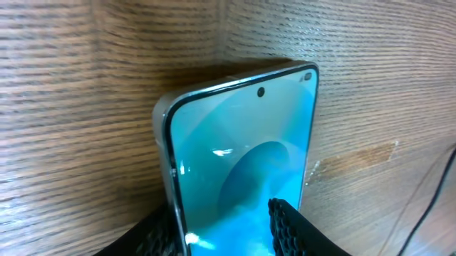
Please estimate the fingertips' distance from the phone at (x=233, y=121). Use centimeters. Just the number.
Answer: 4.1
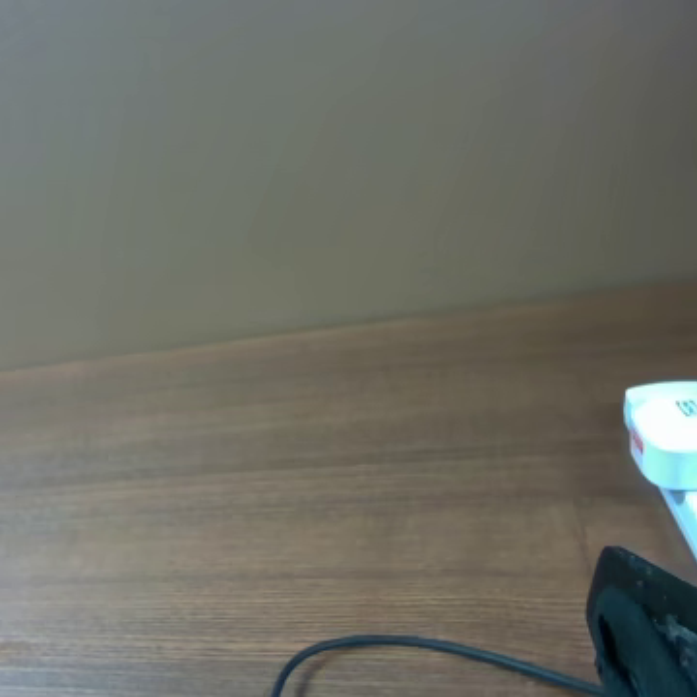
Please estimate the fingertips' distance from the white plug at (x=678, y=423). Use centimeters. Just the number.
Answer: 28.6
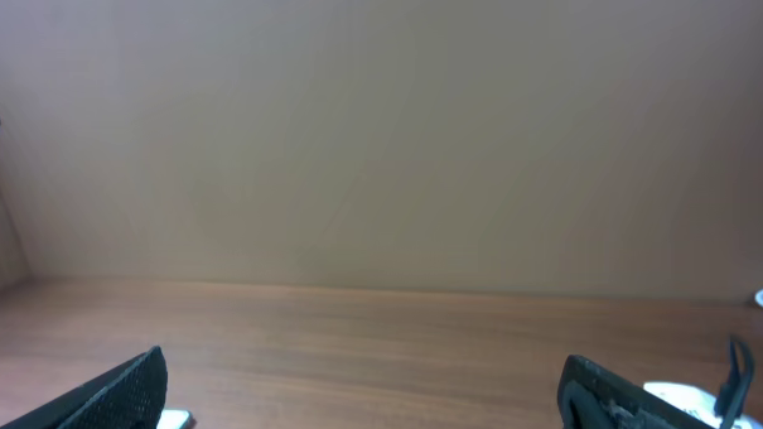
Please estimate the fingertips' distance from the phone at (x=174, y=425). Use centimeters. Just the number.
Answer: 42.1
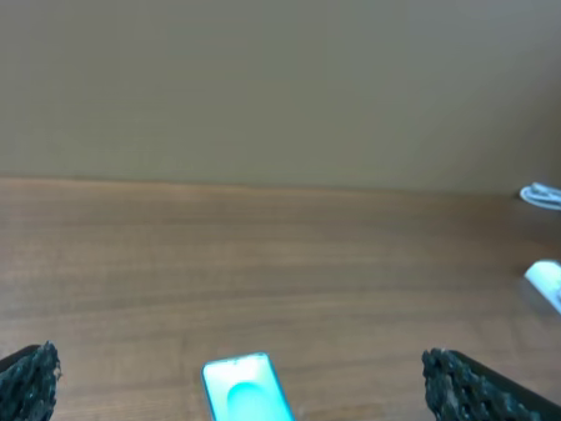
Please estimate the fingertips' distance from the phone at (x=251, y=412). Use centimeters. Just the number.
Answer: 29.5
